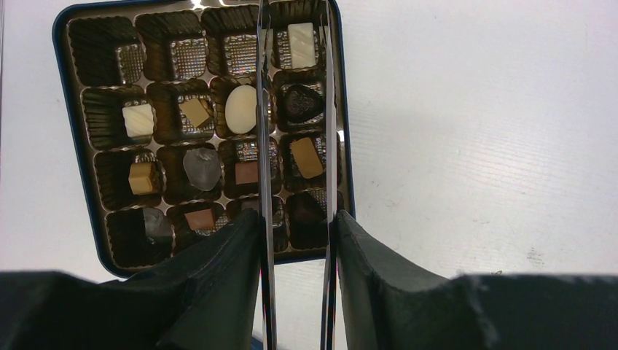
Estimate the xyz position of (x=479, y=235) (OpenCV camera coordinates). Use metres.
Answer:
(0.159, 0.052, 0.288)

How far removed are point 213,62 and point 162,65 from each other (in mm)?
44

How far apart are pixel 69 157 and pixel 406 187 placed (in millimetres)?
291

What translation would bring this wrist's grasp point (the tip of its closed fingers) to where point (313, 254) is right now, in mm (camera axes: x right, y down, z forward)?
(10, 38, 78)

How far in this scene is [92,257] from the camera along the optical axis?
0.913 feet

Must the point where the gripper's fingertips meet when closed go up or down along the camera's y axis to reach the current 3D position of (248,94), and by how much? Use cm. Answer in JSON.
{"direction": "up", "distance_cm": 8.2}

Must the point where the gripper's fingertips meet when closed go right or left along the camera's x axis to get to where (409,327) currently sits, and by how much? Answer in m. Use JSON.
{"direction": "right", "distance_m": 0.020}

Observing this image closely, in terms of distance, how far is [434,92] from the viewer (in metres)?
0.27

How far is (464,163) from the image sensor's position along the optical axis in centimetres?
27.8

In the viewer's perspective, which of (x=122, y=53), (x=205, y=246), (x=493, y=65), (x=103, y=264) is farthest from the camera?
(x=493, y=65)

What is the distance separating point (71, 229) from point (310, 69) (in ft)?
0.81

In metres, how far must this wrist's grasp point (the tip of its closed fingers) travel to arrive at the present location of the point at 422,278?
0.09

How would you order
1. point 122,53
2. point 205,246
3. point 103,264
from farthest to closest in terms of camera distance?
1. point 122,53
2. point 103,264
3. point 205,246

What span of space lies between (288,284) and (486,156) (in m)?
0.21

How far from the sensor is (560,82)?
27.1 centimetres

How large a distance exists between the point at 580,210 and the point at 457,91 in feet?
0.54

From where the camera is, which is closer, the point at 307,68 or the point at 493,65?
the point at 307,68

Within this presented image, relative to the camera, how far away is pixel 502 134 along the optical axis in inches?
10.86

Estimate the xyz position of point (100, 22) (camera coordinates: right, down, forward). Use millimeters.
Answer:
(-137, -104, 206)

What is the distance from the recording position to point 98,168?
0.22 m

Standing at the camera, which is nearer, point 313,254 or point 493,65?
point 313,254

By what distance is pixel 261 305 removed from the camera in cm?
29.2

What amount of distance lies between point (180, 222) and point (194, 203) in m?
0.02

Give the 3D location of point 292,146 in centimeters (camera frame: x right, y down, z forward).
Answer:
(-1.1, -2.5, 24.8)

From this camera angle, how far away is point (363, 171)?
27.6cm

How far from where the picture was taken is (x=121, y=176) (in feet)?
0.77
